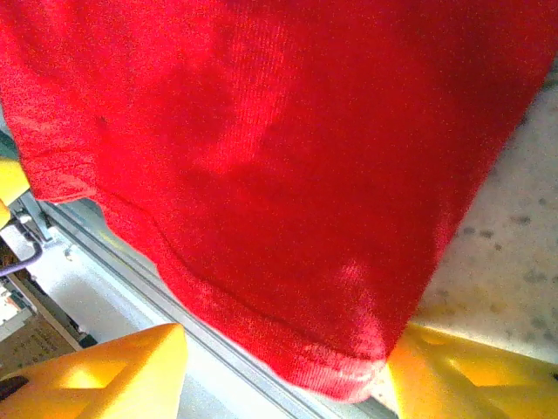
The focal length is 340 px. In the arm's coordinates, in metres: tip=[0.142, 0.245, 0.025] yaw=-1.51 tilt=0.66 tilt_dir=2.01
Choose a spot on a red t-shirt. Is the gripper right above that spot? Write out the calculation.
Red t-shirt: pixel (293, 152)
Spot straight below the gripper: (285, 339)
Offset right in the image ≈ -0.007 m (measured in the arm's xy plane; from this camera angle, the point appears right of the landing spot)
Offset up in the image ≈ 0.051 m
Image right, in the arm's axes = (cos(yaw), sin(yaw)) = (cos(-1.51), sin(-1.51)) = (0.061, -0.998)
Image up, in the arm's axes = (-sin(yaw), cos(yaw)) = (0.998, 0.061)
Move = offset right · image right + offset up · image up = -0.007 · (0.061, -0.998) + 0.051 · (0.998, 0.061) = (0.050, 0.010) m
Target = tip + move = (0.142, 0.245) + (0.050, 0.010) = (0.192, 0.255) m
Distance to move = √(0.050² + 0.010²) = 0.051 m
Lined up (within 0.02 m)? 0.051 ≥ 0.02, so no
